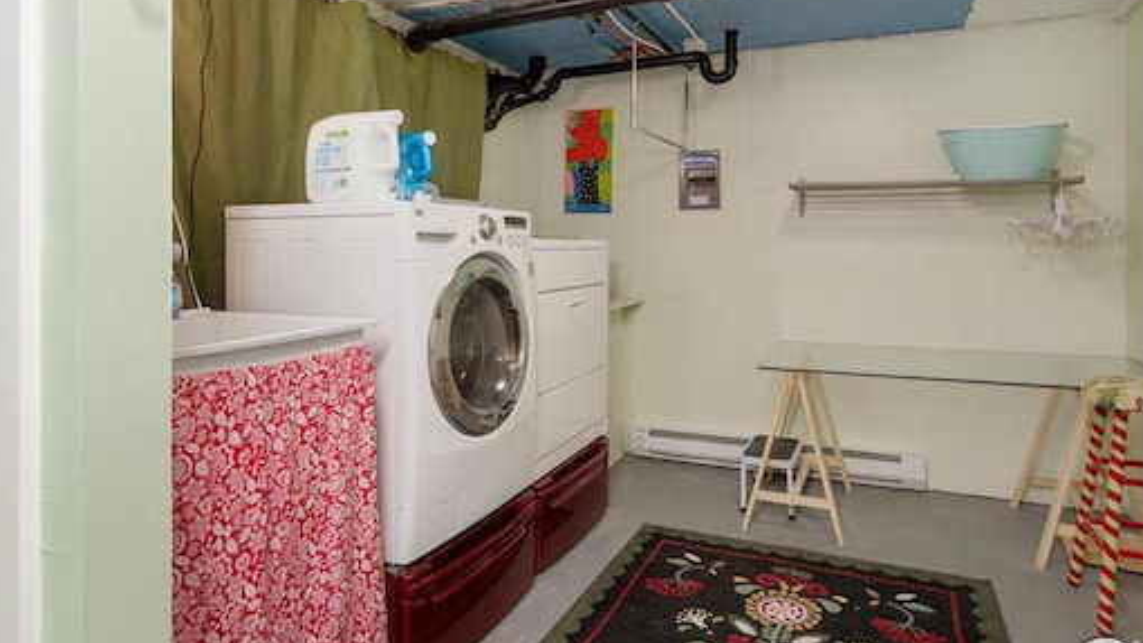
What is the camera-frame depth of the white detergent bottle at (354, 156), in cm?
179.9
